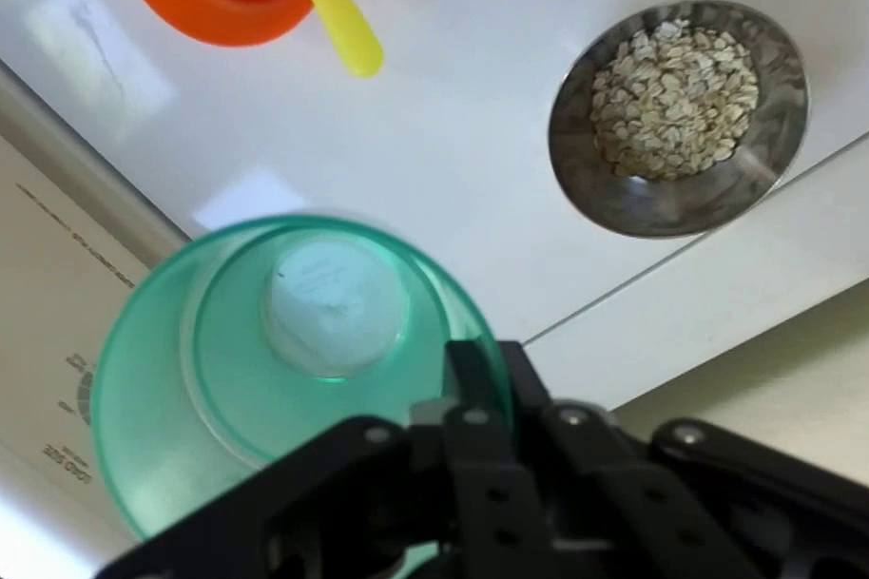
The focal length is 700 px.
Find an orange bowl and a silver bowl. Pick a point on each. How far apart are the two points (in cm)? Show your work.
Orange bowl: at (231, 8), depth ≈ 40.5 cm
Silver bowl: at (637, 207), depth ≈ 39.4 cm
Difference across the image ≈ 25.9 cm
Depth difference = 40.5 - 39.4 = 1.1 cm
Total distance = √(difference across the image² + depth difference²) = √(25.9² + 1.1²) = 25.9 cm
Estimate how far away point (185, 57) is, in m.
0.44
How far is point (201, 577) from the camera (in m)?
0.09
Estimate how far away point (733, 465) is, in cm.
11.1
